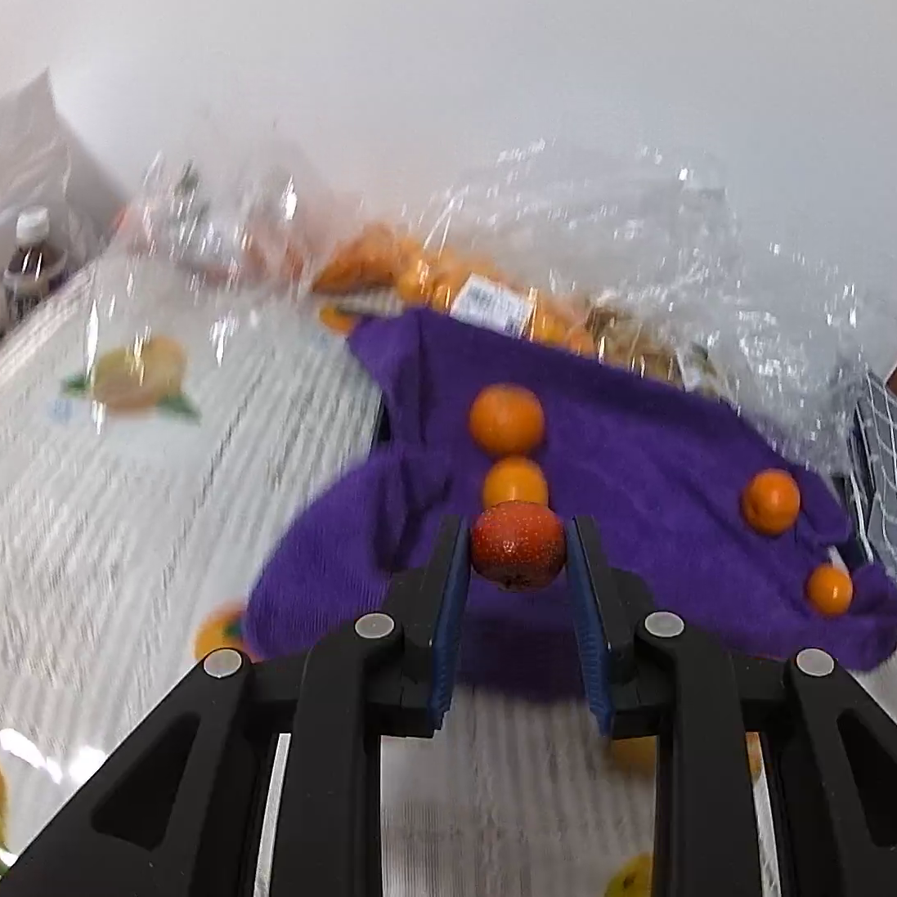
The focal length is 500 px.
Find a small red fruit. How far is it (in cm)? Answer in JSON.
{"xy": [517, 540], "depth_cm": 11.0}
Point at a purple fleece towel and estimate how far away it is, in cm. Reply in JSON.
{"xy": [657, 463], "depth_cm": 33.0}
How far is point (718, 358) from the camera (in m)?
0.39
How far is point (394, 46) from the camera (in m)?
0.35
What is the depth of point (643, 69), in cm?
38.2
